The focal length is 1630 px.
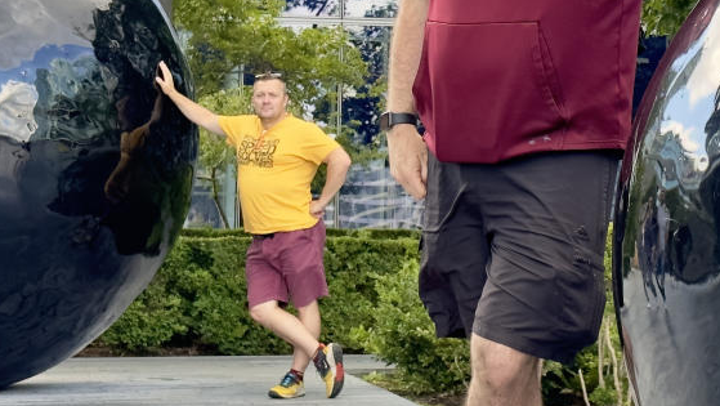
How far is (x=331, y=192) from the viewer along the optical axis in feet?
31.0

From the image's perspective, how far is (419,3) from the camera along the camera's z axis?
4.34 meters

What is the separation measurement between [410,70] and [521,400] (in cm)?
100

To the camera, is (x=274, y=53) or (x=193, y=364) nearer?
(x=193, y=364)

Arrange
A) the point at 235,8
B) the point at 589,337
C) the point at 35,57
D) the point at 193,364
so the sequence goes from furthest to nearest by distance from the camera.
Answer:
the point at 235,8, the point at 193,364, the point at 35,57, the point at 589,337

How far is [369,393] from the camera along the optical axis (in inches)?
381

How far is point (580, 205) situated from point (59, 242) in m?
3.48

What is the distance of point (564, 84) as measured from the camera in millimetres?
3687

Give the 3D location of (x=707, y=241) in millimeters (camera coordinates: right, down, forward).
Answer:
(583, 66, 2708)

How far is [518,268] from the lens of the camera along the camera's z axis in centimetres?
368

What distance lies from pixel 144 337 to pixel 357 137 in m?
17.6

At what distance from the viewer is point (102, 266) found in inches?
274

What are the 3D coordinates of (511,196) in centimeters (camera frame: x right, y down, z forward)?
(35, -1, 374)

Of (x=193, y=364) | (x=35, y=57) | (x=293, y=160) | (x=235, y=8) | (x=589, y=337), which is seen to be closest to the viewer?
(x=589, y=337)

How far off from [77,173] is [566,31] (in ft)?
11.3

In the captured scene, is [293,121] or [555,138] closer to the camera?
[555,138]

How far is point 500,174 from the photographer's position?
3.77 meters

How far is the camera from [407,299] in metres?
9.99

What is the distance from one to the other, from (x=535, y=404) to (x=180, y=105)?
3.75 meters

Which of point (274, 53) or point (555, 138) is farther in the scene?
point (274, 53)

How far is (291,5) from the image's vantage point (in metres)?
32.4

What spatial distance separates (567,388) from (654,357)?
6.26 metres

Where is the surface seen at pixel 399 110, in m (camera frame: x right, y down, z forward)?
(0.10, -0.24, 4.27)
